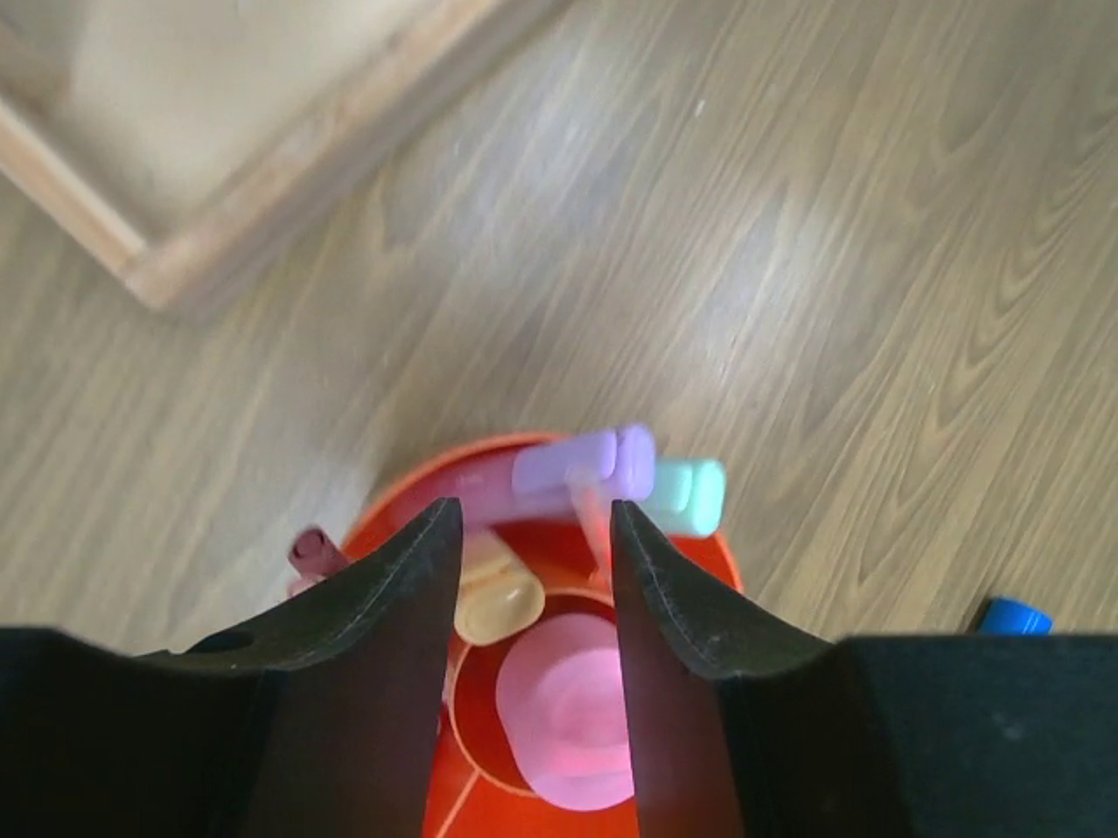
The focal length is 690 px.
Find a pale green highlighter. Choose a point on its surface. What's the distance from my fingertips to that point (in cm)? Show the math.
Where the fingertips would meet: pixel (534, 513), depth ~ 14.9 cm
Pale green highlighter: pixel (685, 505), depth ~ 19.6 cm
Forward = object depth - fingertip depth = 19.6 - 14.9 = 4.7 cm
Right of the fingertips ~ 4.1 cm
Down from the fingertips ~ 0.4 cm
Distance = sqrt(forward**2 + right**2 + down**2) = sqrt(4.7**2 + 4.1**2 + 0.4**2) = 6.2 cm
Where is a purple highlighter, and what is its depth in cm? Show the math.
Pixel: (517, 484)
Edges: (517, 451), (531, 517)
Span in pixels = sqrt((531 - 517)**2 + (517 - 451)**2) = 67 px
Physical span ~ 2.1 cm
Distance = focal length * physical span / span in pixels = 690 * 2.1 / 67 = 21.6 cm
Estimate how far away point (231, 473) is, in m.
0.290
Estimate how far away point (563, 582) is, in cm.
19.2
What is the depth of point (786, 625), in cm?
8.0
